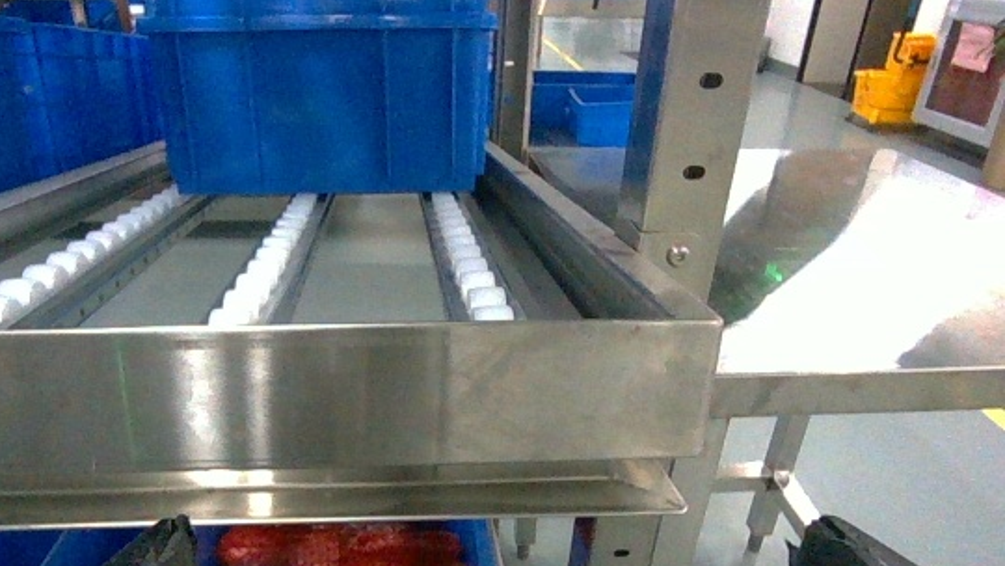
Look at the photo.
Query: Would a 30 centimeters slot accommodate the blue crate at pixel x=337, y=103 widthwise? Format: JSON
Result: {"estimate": true}
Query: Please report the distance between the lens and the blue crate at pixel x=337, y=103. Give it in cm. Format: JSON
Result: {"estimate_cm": 73.4}
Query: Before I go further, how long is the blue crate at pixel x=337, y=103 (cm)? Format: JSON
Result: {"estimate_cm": 31.5}
